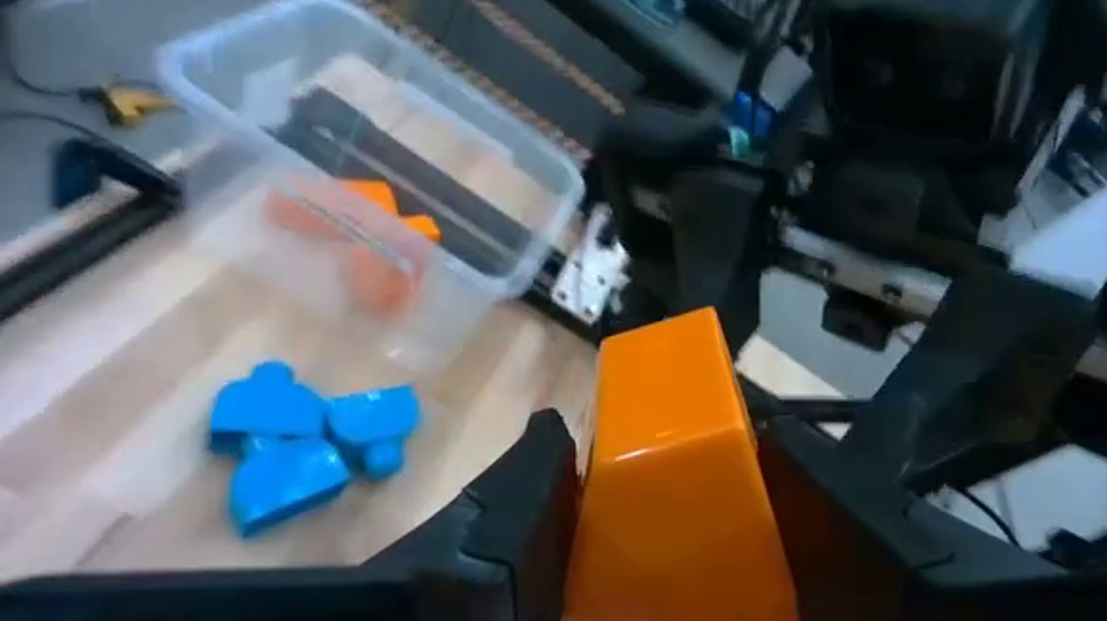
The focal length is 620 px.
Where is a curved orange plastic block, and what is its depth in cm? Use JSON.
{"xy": [679, 604], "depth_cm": 8.3}
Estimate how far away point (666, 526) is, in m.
0.08
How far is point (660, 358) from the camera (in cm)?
10.2
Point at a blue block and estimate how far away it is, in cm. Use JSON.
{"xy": [293, 474], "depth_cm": 38.0}
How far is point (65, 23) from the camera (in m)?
1.50
